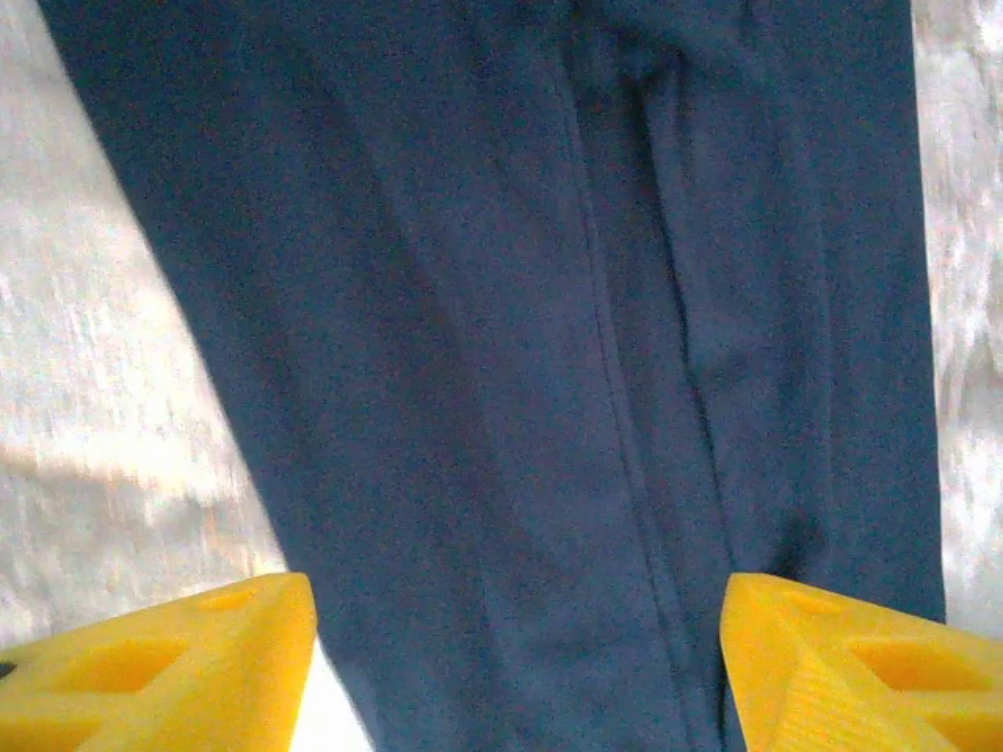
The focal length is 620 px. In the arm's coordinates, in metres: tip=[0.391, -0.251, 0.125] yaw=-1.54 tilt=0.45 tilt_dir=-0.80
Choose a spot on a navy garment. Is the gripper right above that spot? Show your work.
Navy garment: pixel (549, 282)
Going straight down, the gripper lands at: (404, 441)
Gap right in the image ≈ 0.049 m
Gap up in the image ≈ 0.049 m
Image right, in the arm's axes = (cos(yaw), sin(yaw)) = (cos(-1.54), sin(-1.54)) = (0.031, -1.000)
Image up, in the arm's axes = (-sin(yaw), cos(yaw)) = (1.000, 0.031)
Move = gap right · image right + gap up · image up = 0.049 · (0.031, -1.000) + 0.049 · (1.000, 0.031) = (0.051, -0.047) m
New position = tip + move = (0.391, -0.251) + (0.051, -0.047) = (0.442, -0.298) m
Distance to move = √(0.051² + (-0.047)²) = 0.069 m
Lined up (within 0.02 m)? 0.069 ≥ 0.02, so no
